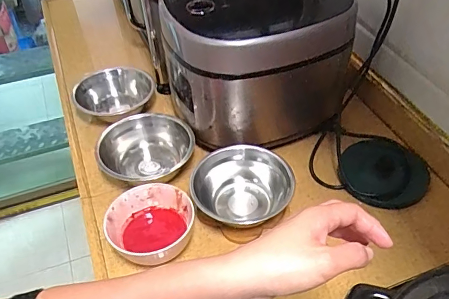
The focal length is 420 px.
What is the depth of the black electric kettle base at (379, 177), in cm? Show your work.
Endpoints: (339, 175), (430, 175)
Physical size ≈ 14.8 cm
Size in pixels = 430 - 339 = 91 px
Distance from the camera = focal length * physical size / size in pixels = 420 * 14.8 / 91 = 68.3 cm
